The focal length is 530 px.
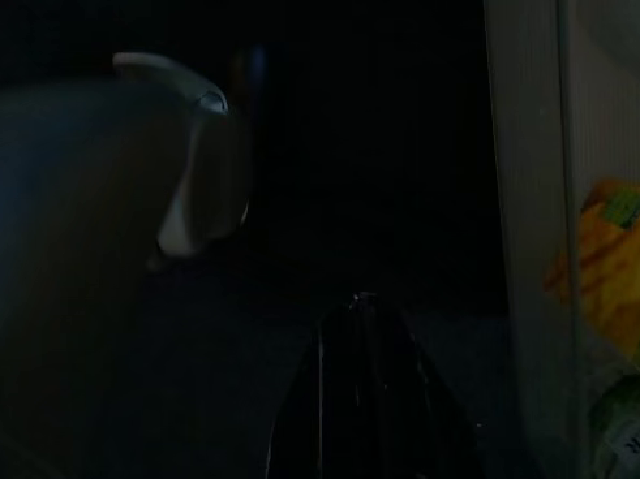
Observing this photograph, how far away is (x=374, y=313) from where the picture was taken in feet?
0.320

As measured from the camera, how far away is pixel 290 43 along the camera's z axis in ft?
2.052

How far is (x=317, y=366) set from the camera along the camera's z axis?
0.089 meters

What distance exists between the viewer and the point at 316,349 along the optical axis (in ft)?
0.305

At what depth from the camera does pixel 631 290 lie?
0.804 ft

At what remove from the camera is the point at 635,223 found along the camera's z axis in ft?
0.828

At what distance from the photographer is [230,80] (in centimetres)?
62.8

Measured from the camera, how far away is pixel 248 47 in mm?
624

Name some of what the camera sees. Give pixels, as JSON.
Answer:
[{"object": "fridge door shelf", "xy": [533, 244]}]
